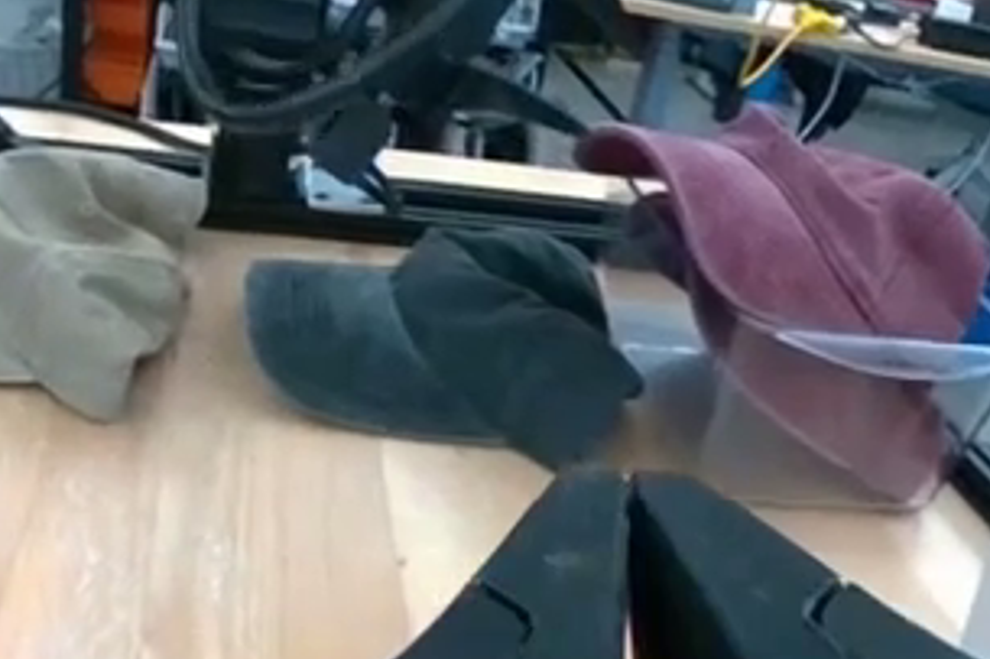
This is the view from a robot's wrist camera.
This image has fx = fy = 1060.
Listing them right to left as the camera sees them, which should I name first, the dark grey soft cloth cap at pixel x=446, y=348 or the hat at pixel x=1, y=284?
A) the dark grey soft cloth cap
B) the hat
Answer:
A) the dark grey soft cloth cap
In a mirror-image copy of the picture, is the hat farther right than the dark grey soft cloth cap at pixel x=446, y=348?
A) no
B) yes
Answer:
B) yes
